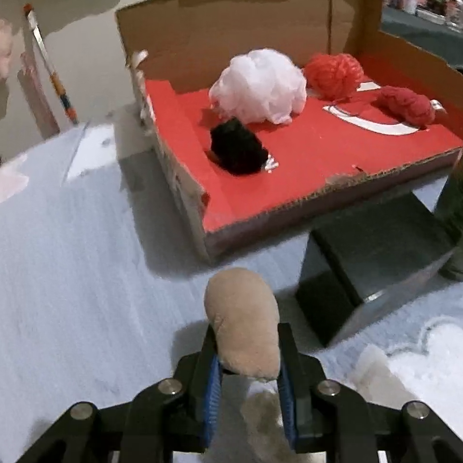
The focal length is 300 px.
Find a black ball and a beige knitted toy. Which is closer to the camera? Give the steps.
Black ball: at (238, 147), depth: about 21.6 cm
Beige knitted toy: at (272, 452), depth: about 11.8 cm
Depths: 11.8 < 21.6
Closer to the camera: beige knitted toy
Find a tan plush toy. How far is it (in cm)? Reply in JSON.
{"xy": [242, 317], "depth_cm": 10.4}
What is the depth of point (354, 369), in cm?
15.1
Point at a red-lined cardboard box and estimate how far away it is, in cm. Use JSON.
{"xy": [325, 163], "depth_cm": 23.8}
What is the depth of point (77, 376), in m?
0.150
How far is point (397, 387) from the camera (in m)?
0.142
